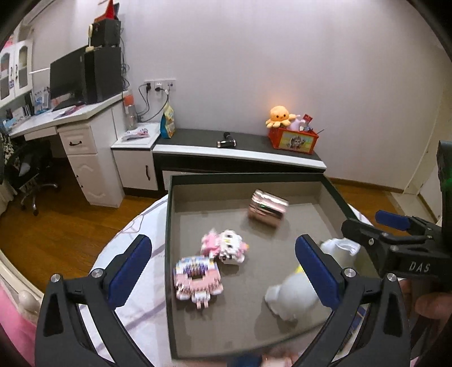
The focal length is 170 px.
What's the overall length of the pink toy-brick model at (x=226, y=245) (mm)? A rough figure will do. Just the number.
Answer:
56
